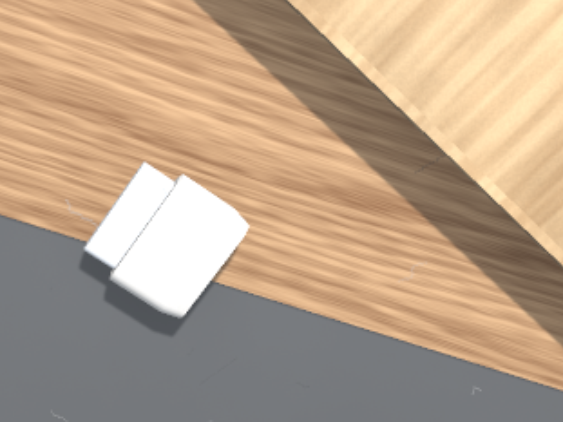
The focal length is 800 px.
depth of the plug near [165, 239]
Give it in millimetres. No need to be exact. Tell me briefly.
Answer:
224 mm from the camera.
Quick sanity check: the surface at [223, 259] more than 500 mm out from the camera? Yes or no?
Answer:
No
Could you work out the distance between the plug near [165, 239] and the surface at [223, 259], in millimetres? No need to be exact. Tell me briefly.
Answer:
It comes to 18 mm.
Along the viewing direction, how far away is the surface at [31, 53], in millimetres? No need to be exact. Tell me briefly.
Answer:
Maybe 212 mm.
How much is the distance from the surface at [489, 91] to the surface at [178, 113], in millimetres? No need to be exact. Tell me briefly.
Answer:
approx 85 mm
